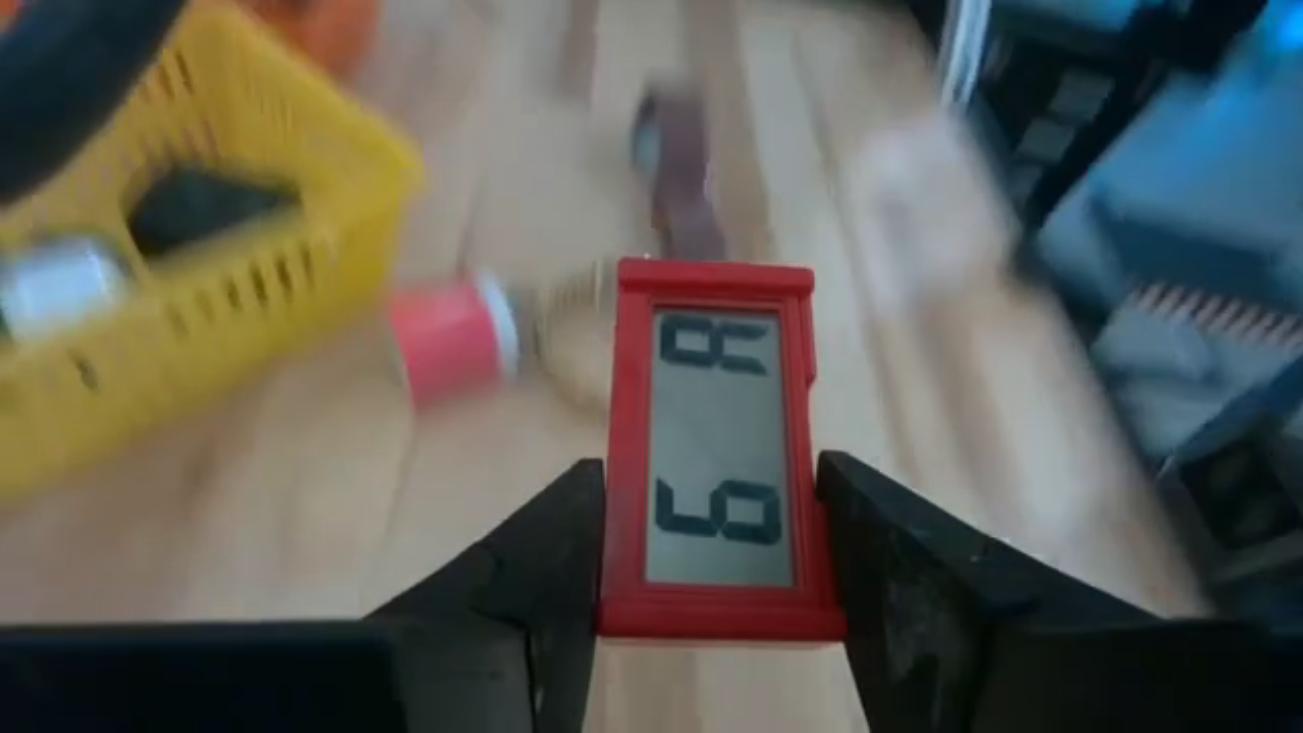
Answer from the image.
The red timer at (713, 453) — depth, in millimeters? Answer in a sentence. The distance between the lens and the red timer at (713, 453) is 102 mm.
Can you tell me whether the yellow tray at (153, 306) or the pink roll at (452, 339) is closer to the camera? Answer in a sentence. Between the yellow tray at (153, 306) and the pink roll at (452, 339), the lens is nearest to the yellow tray.
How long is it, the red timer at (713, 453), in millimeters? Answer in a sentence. In real life, the red timer at (713, 453) is about 61 mm long.
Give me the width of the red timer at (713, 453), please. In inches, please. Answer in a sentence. The real-world width of the red timer at (713, 453) is close to 1.2 in.
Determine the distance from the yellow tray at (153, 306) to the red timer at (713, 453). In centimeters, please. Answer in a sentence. The yellow tray at (153, 306) and the red timer at (713, 453) sit about 13.6 cm from each other.
